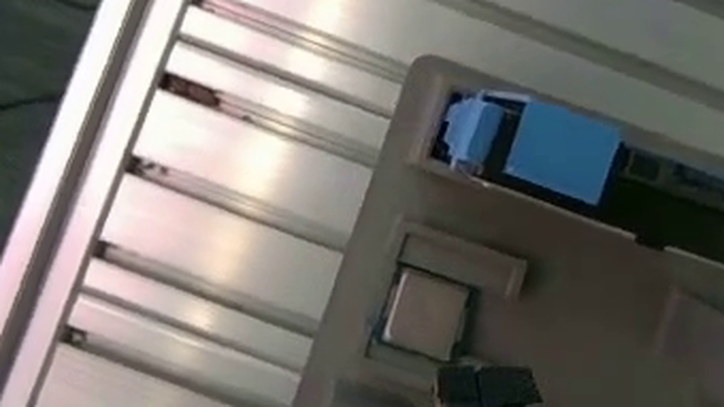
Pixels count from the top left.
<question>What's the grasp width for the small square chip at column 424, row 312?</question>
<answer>Probably around 3.3 cm.</answer>
